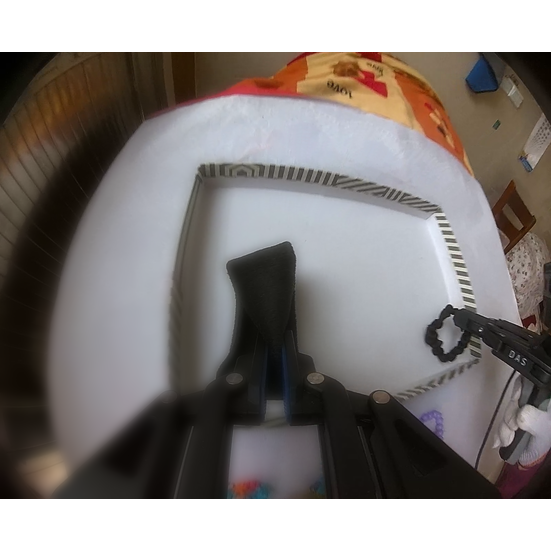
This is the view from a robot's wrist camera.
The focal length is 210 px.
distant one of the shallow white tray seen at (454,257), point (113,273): The shallow white tray seen at (454,257).
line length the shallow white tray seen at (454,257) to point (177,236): 0.343m.
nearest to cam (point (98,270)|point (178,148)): Point (98,270).
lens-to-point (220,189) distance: 0.211m.
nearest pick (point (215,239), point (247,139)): Point (215,239).
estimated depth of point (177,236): 0.186m.
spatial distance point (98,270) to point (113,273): 0.023m.
